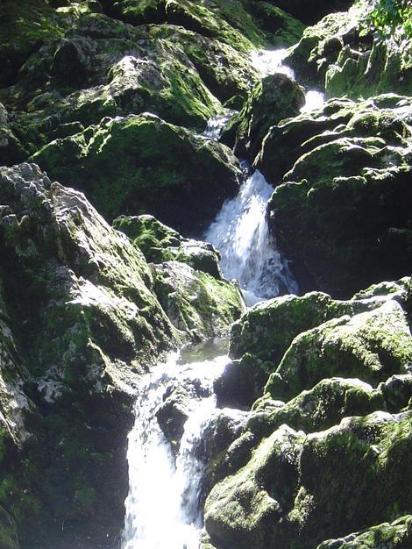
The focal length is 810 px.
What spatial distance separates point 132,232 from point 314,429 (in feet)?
32.9

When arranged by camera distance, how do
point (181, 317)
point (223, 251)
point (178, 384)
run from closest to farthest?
point (178, 384) → point (181, 317) → point (223, 251)

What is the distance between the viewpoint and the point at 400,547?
833 cm

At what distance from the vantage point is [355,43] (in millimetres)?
28121

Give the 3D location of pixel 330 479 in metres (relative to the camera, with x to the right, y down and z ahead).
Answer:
(1.51, 2.47, 9.83)

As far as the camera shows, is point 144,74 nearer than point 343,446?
No

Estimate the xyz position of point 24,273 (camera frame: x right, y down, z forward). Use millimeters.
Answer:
(-3270, -24, 14534)

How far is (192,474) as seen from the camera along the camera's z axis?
1259 cm

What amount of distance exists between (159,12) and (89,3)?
10.1 ft

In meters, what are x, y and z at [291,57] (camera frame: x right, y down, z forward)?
(3.29, -8.36, 31.37)

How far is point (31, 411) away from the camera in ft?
42.6

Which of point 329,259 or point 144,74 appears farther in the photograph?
point 144,74

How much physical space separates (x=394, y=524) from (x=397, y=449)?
0.89m

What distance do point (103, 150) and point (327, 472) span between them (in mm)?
14269

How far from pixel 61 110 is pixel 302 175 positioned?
9.34m

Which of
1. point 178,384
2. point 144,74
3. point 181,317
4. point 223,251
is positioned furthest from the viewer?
point 144,74

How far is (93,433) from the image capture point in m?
13.4

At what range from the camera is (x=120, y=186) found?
2199cm

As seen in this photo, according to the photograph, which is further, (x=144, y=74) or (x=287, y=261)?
(x=144, y=74)

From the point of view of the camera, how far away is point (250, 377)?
43.7ft

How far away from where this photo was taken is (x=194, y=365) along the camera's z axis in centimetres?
1500

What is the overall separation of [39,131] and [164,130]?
13.2 ft

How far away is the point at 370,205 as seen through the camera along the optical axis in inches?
688
